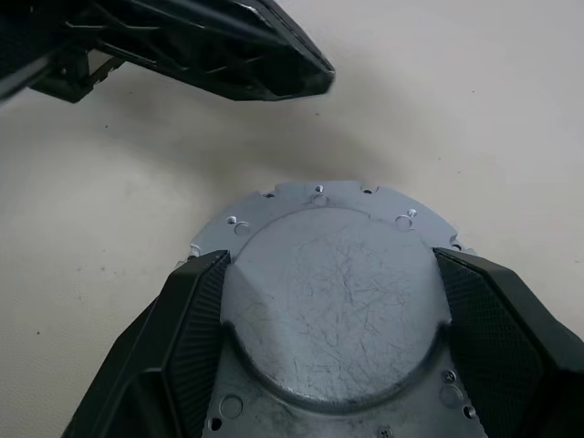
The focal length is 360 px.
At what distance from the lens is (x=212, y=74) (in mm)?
100

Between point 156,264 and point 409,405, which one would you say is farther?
point 156,264

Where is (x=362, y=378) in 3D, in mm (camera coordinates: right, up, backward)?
(17, -35, -78)

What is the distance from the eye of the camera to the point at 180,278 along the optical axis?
7.7 cm

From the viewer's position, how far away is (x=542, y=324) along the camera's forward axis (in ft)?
0.204

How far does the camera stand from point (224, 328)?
0.087 meters

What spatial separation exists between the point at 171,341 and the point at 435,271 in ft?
0.226

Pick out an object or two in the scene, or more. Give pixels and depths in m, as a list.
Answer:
- lid (339, 247): 0.099 m

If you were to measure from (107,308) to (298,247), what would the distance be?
0.254 feet

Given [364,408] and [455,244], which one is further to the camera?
[455,244]

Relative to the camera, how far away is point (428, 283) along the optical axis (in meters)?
0.093

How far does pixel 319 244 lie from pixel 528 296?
1.95 inches

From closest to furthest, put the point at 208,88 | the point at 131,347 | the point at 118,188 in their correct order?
the point at 131,347, the point at 208,88, the point at 118,188

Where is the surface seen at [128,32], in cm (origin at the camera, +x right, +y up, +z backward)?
(-4.0, 4.7, -9.0)

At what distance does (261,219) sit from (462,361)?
0.064 meters

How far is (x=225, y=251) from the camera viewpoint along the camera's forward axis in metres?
0.100

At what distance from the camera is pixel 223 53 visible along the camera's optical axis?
0.301ft

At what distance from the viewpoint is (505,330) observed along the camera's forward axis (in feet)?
0.216
